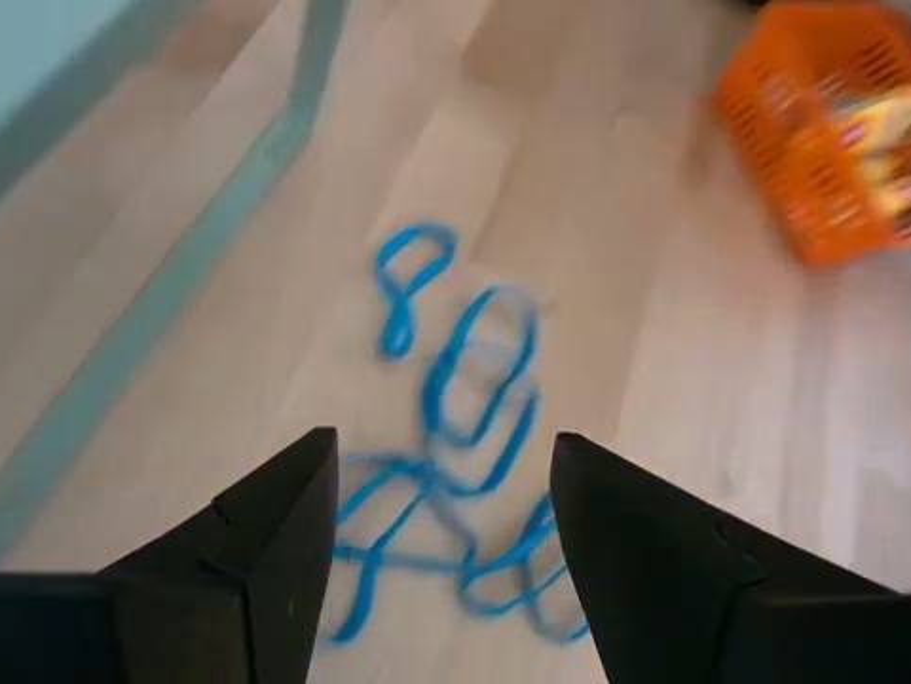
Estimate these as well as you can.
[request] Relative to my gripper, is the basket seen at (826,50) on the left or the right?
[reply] right
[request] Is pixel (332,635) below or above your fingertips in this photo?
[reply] below
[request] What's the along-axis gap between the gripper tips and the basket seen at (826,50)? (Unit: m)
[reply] 0.320
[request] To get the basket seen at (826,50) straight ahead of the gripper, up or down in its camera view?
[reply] up
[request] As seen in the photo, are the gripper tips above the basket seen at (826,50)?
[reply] no
